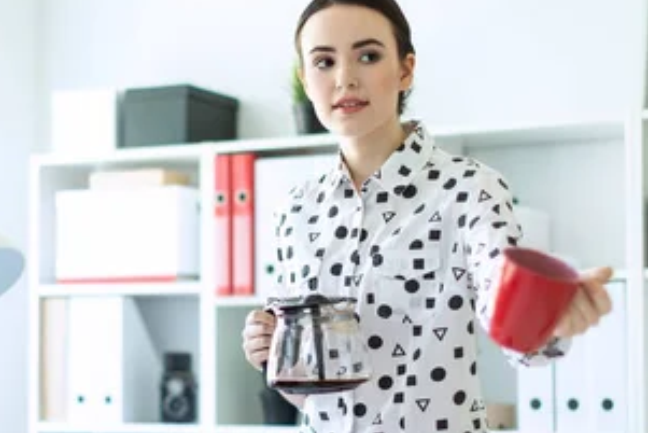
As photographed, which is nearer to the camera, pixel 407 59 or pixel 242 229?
pixel 407 59

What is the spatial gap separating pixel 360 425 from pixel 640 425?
1.38 meters

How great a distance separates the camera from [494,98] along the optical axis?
390cm

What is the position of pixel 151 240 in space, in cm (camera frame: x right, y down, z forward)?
(-43, 6, 403)

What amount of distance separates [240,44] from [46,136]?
0.67 meters

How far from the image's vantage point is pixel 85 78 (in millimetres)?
4582

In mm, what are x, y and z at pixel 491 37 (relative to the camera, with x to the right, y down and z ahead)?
(402, -428, 3935)

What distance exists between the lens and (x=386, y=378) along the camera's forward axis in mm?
2220

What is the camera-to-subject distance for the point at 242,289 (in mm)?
3915

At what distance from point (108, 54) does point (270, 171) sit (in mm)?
882

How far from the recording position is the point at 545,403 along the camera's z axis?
3.58 metres

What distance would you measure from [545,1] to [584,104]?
282mm

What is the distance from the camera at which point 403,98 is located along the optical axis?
8.17 feet

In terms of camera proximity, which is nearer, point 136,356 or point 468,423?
point 468,423

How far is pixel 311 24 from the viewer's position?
231 cm

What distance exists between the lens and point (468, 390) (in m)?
2.24

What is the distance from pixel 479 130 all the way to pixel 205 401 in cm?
95

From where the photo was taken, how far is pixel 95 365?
4101mm

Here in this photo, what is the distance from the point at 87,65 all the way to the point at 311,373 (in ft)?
8.88

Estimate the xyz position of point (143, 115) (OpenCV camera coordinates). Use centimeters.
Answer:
(-46, -26, 412)

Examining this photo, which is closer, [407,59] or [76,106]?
[407,59]
